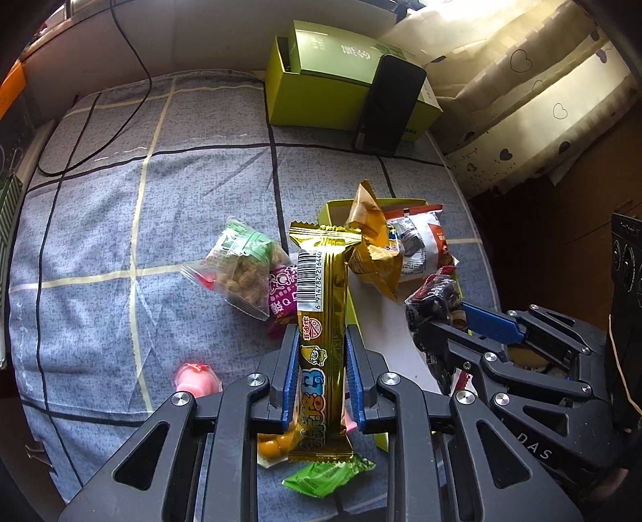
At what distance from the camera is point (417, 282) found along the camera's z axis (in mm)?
293

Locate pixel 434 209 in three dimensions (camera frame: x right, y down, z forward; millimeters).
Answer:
(145, -76, 280)

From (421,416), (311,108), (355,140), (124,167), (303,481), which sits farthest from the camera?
(355,140)

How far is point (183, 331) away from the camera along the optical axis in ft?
0.676

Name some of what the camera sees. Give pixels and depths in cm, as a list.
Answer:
- gold snack bar [321,321]: 10.7 cm

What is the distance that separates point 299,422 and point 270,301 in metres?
0.121

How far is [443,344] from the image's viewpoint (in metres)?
0.122

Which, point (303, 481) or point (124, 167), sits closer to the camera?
point (303, 481)

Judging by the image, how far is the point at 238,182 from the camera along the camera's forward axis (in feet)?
0.873

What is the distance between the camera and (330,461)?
10.5cm

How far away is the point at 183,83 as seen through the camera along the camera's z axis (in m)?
0.284

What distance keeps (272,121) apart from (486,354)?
1.194 feet

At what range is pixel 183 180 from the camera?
0.809ft

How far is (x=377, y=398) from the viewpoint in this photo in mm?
73

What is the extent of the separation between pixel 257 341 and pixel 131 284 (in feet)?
0.479

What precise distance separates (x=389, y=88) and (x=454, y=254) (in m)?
0.260

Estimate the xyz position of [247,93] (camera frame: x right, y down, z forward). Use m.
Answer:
(-0.117, -0.288, 0.316)

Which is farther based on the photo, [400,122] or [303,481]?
[400,122]
